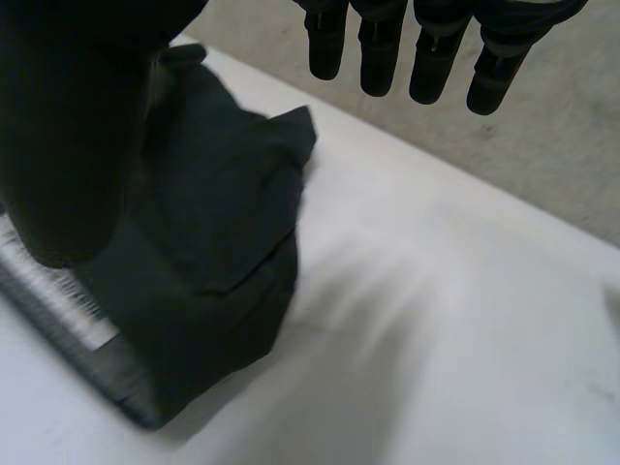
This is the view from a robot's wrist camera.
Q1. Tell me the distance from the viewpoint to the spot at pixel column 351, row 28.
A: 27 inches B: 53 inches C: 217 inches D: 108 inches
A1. A

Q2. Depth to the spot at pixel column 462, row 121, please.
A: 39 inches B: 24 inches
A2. B

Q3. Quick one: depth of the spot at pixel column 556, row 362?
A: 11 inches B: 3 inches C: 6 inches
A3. A

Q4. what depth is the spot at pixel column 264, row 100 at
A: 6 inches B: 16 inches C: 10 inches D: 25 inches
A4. D

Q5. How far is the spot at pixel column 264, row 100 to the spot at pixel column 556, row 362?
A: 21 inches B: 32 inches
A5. A

